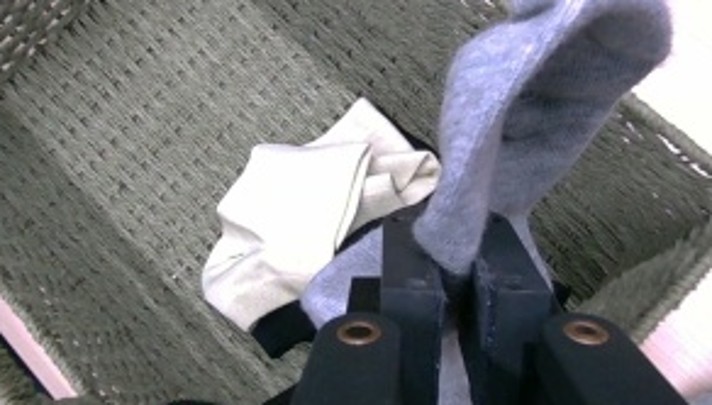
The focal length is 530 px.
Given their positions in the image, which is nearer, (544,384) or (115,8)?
(544,384)

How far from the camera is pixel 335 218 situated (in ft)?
0.930

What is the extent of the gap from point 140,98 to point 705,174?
32.9 cm

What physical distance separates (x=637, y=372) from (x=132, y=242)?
333 mm

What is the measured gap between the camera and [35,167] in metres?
0.364

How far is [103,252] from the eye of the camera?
34.5 cm

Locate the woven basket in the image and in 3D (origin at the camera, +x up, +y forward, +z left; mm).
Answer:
(125,130), at (47, 360, 150)

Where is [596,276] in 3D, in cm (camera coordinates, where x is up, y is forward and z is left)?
(-4.3, 29.4, -13.8)

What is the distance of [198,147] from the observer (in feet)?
1.147

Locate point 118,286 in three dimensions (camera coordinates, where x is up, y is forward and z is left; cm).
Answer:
(-5.3, 33.9, 14.7)

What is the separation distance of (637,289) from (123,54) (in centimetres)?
34.5

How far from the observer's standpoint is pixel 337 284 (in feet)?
0.442

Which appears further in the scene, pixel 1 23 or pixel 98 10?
pixel 98 10

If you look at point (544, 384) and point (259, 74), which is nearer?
point (544, 384)

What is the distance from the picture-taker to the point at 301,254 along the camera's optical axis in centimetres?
28.6

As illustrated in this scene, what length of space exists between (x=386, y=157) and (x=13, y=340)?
0.266 meters

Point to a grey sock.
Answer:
(537, 108)

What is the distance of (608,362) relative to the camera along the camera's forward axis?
62mm

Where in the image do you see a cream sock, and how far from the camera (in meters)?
[296, 218], 0.293 meters

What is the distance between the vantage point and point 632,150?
8.54 inches
